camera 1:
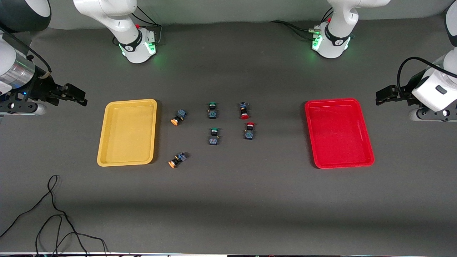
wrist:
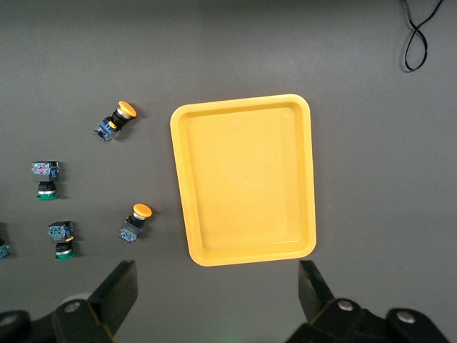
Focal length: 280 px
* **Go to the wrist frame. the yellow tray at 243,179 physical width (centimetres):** 26.3
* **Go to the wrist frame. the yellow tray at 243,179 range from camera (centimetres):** 57.1
